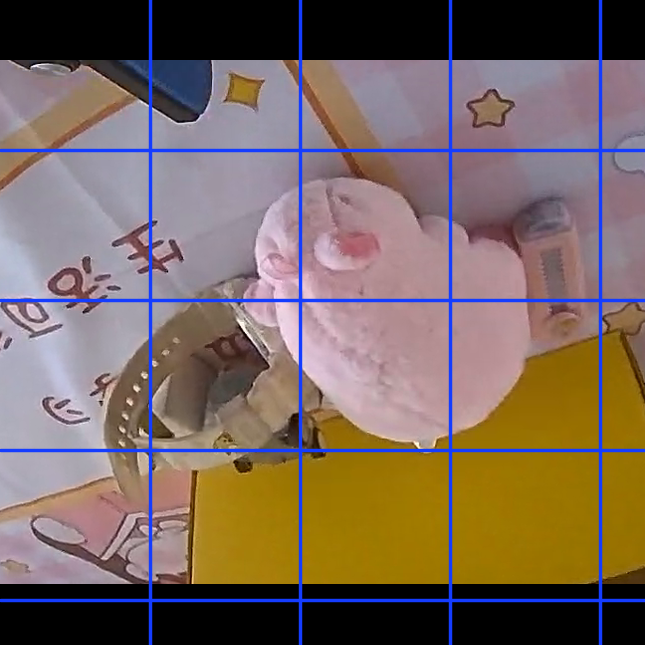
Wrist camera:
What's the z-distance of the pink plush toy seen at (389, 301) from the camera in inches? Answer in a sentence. The pink plush toy seen at (389, 301) sits 9.1 inches from the camera.
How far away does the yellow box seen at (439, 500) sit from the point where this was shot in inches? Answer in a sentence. The z-distance from the camera to the yellow box seen at (439, 500) is 12.7 inches.
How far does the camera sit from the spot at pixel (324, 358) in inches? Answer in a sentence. The camera depth at the spot at pixel (324, 358) is 9.4 inches.
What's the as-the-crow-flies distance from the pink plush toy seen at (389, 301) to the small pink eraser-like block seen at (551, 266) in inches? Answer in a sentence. Measured point to point, the pink plush toy seen at (389, 301) and the small pink eraser-like block seen at (551, 266) are 3.4 inches apart.
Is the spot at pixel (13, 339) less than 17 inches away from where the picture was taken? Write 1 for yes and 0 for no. 1
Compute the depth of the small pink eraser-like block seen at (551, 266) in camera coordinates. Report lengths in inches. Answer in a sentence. From where the picture was taken, the small pink eraser-like block seen at (551, 266) is about 11.0 inches away.
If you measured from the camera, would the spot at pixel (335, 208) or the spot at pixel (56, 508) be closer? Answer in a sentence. Weighing the spot at pixel (335, 208) against the spot at pixel (56, 508) for camera distance, the nearer is the spot at pixel (335, 208).
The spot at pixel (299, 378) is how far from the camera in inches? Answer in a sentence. The distance from the camera to the spot at pixel (299, 378) is 10.7 inches.
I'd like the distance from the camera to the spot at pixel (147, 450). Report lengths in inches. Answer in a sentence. The spot at pixel (147, 450) has a depth from the camera of 11.0 inches.
